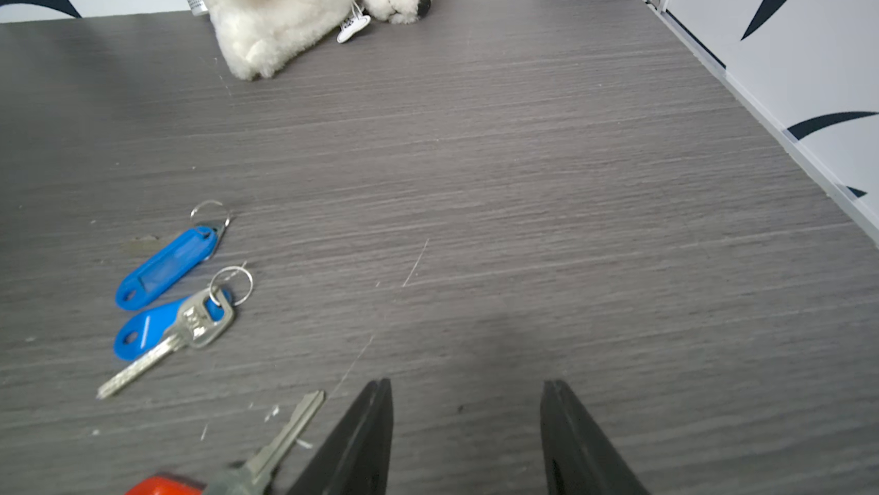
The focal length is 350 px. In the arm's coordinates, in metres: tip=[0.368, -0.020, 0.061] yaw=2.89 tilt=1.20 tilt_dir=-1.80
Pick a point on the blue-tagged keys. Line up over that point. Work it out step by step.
Blue-tagged keys: at (167, 266)
Where the gripper would land: (482, 436)
Error right in the picture ≈ -0.163 m
Error up in the picture ≈ 0.069 m
Picture right, in the arm's axes = (cos(yaw), sin(yaw)) = (cos(2.89), sin(2.89)) = (-0.969, 0.249)
Picture up, in the arm's axes = (-sin(yaw), cos(yaw)) = (-0.249, -0.969)
Move = error right * picture right + error up * picture up = -0.163 * (-0.969, 0.249) + 0.069 * (-0.249, -0.969) = (0.141, -0.107) m
New position = tip + move = (0.368, -0.020) + (0.141, -0.107) = (0.509, -0.127) m
Length of the move = sqrt(0.141^2 + (-0.107)^2) = 0.177 m
Lined up before the move (within 0.02 m)? 0.177 >= 0.02, so no
